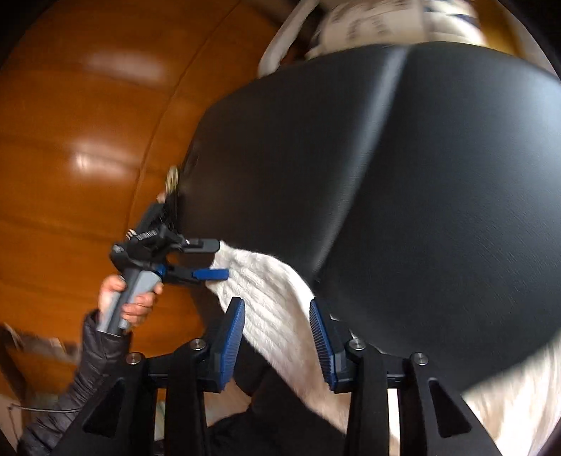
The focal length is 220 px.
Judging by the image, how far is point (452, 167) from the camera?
0.143 metres

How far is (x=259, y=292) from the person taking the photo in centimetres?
28.4

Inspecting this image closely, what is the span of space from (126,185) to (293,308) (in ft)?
3.323

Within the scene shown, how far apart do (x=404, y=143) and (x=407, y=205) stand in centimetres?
6.7

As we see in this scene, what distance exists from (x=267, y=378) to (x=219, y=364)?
23.1 cm

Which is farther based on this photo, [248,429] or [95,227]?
[95,227]

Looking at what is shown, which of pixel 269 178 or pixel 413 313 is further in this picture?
pixel 269 178

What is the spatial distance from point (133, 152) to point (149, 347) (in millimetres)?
1297

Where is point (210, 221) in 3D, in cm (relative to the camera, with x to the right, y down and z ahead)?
(-15.7, -1.6, 47.1)

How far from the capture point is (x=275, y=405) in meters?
0.220

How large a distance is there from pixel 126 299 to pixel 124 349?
7.7 cm

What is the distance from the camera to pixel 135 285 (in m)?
0.241

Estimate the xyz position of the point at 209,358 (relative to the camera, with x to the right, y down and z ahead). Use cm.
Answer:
(-2.8, 5.0, 7.1)

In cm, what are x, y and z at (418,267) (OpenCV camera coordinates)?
(11.5, 3.1, 15.4)

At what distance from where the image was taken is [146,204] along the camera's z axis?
932 mm

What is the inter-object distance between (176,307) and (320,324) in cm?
140.1

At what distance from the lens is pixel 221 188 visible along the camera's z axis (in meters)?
0.465

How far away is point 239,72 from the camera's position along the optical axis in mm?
923

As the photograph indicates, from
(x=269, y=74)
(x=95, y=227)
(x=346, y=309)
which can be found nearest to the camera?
(x=346, y=309)

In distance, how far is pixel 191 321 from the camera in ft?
4.382

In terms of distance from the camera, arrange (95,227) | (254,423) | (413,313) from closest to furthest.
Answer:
(413,313) < (254,423) < (95,227)

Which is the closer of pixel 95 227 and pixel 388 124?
pixel 388 124

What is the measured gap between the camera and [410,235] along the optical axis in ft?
0.542
